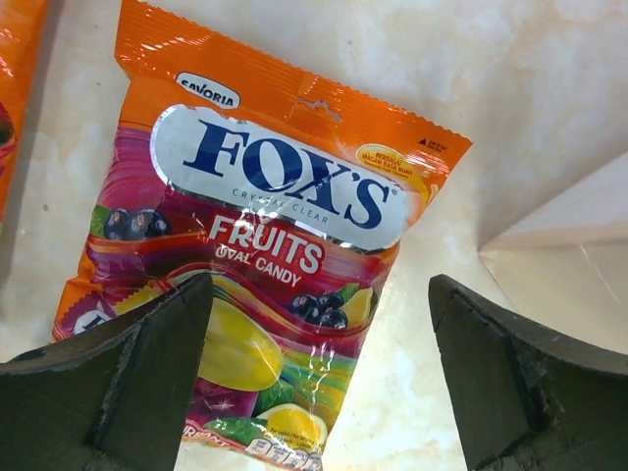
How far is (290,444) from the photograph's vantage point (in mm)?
154

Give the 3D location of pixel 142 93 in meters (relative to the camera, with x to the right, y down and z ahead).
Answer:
(-0.060, -0.049, 0.130)

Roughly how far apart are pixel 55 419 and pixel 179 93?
106 mm

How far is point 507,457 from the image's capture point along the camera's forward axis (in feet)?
0.29

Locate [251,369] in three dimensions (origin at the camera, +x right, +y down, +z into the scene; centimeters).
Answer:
(-2.6, 5.1, 14.6)

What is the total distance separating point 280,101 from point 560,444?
12.8 cm

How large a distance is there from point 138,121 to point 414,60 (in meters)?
0.12

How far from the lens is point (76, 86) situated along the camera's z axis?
0.14 meters

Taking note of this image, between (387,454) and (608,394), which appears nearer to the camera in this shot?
(608,394)

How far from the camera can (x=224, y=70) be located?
13.6cm

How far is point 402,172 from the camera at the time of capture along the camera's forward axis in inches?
6.09

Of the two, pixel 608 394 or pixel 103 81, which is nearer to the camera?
pixel 608 394

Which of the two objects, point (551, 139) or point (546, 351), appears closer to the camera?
point (546, 351)

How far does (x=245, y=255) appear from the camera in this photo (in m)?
0.14

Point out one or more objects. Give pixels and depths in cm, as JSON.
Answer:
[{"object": "orange-yellow packet", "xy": [260, 245], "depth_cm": 14.2}]

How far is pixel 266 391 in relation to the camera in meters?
0.15

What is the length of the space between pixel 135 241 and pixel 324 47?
0.11m

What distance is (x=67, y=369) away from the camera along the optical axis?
66mm
